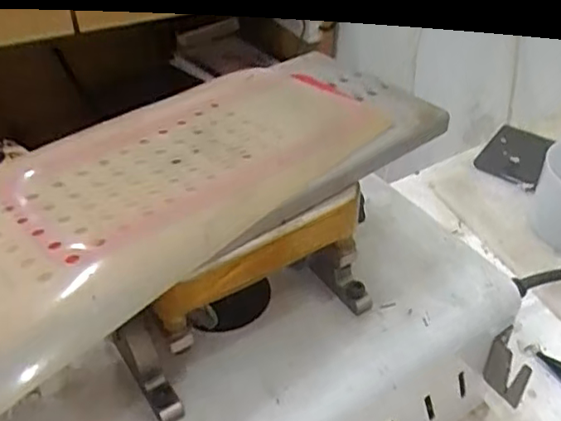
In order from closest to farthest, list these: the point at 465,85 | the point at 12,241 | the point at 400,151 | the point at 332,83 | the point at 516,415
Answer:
the point at 12,241
the point at 400,151
the point at 332,83
the point at 516,415
the point at 465,85

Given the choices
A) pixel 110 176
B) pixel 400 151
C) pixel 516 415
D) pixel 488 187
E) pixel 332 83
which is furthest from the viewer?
pixel 488 187

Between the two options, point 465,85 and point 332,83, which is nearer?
point 332,83

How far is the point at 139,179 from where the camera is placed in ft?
0.598

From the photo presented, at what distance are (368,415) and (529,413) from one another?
11.9cm

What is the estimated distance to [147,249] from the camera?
16.2cm

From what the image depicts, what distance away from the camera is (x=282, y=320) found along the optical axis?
0.227 m

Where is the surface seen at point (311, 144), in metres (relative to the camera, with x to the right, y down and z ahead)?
(0.011, -0.022, 0.201)

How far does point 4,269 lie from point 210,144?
0.075 m

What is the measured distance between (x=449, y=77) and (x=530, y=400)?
63.5 cm

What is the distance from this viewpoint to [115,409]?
0.649 ft

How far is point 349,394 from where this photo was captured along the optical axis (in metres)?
0.206

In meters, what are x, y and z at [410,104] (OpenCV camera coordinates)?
(0.047, -0.038, 0.213)

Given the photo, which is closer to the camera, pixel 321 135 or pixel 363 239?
pixel 321 135

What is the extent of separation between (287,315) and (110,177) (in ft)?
0.287

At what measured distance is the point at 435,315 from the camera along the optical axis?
23.0cm

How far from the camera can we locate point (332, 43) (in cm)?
116.2

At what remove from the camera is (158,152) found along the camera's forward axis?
19.5 cm

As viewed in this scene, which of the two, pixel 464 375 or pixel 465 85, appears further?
pixel 465 85

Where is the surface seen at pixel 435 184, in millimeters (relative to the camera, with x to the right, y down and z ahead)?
(114, -19, 430)

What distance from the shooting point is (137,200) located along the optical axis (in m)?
0.178

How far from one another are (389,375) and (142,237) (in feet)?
0.345

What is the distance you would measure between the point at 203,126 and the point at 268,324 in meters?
0.078
